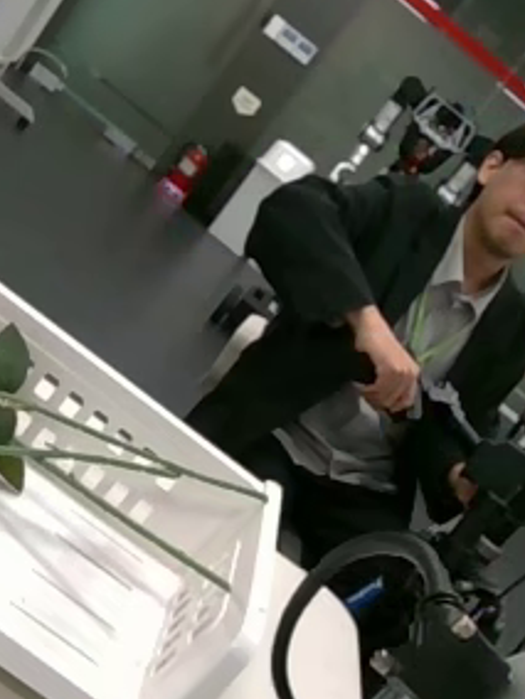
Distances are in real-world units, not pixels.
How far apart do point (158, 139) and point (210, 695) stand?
554.3 cm

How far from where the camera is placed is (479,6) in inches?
220.67

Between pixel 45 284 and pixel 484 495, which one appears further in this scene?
pixel 45 284

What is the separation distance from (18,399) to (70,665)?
0.697 feet

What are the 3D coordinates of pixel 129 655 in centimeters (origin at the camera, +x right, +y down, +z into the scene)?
(-9.3, 21.6, 66.5)

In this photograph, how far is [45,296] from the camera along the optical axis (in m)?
3.339

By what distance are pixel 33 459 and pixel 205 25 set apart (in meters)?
5.367

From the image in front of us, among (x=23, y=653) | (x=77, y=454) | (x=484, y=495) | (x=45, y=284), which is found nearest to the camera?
(x=23, y=653)

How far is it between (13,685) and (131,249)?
3993 millimetres

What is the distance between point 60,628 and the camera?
0.638 metres

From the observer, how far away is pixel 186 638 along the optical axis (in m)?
0.654

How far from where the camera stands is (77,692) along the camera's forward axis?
21.88 inches

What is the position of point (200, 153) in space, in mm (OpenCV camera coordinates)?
(-367, -1150, 5798)

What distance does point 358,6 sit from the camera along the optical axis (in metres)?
5.515

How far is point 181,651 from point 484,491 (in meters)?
0.540

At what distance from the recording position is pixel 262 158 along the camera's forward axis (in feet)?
18.807

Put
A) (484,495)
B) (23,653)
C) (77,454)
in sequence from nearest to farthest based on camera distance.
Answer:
1. (23,653)
2. (77,454)
3. (484,495)

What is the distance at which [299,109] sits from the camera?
564.9cm

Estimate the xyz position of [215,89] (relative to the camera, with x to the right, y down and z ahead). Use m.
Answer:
(-0.275, -1.505, 5.726)

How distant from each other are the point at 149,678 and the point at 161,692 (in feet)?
0.152

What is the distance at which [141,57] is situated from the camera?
5.811m

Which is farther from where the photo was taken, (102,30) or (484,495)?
(102,30)

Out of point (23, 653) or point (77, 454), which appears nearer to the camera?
point (23, 653)
